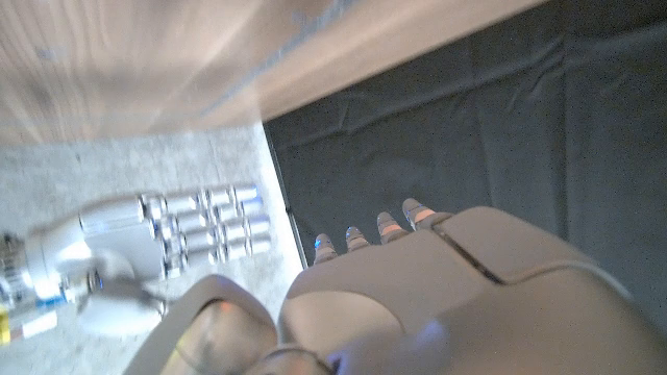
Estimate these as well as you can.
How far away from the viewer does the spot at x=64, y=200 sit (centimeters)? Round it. Depth: 55 centimeters.
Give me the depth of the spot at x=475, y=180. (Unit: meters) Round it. I'd say 0.42 meters.
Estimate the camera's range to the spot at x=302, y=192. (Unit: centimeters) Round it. Estimated at 81 centimeters.
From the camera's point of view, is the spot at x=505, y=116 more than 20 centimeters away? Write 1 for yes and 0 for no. 1
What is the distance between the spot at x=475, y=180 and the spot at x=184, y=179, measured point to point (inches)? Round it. That's roughly 31 inches.
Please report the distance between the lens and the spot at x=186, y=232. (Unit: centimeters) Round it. 26 centimeters.
